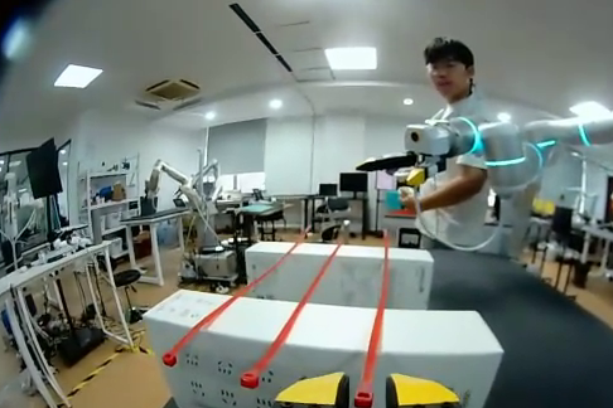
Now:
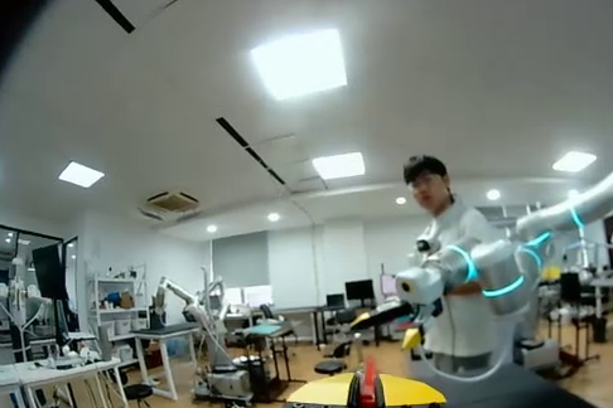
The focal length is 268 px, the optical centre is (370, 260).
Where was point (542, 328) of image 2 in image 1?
[527, 255]
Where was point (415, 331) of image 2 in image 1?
[419, 171]
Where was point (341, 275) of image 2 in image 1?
[337, 166]
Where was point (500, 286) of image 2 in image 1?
[503, 158]
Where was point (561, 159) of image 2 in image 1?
[580, 104]
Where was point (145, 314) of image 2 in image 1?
[136, 204]
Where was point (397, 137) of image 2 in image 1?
[416, 39]
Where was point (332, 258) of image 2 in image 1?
[330, 149]
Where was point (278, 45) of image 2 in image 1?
out of view
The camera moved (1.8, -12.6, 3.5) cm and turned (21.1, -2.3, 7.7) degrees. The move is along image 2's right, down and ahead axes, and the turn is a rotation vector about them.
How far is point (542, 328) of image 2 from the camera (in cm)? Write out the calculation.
Match in image 1: (527, 255)
Lens distortion: too large to triangulate
Estimated depth ≈ 337.4 cm
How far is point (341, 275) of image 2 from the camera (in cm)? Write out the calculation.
Match in image 1: (337, 166)
Lens distortion: small
Corrected for the turn = (337, 166) rotated by (-21.1, 2.3, -7.7) degrees = (344, 272)
Shift in x = 344 − 341 = 3 px, too small to triangulate
Estimated depth ≈ 485.6 cm
